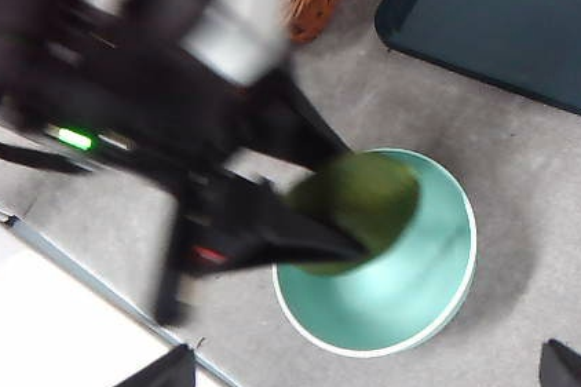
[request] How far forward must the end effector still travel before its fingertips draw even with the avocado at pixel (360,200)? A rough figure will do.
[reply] Estimated 164 mm.
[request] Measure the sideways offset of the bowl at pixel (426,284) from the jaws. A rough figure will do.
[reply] From here, 36 mm to the right.
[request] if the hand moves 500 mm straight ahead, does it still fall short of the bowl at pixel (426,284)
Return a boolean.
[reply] False
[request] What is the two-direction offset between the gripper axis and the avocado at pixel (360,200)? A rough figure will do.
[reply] Shift 4 mm to the left and 26 mm down.
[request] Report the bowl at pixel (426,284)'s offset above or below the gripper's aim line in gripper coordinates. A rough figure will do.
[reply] The gripper's vertical error to the bowl at pixel (426,284), expressed in its own frame, is 106 mm down.
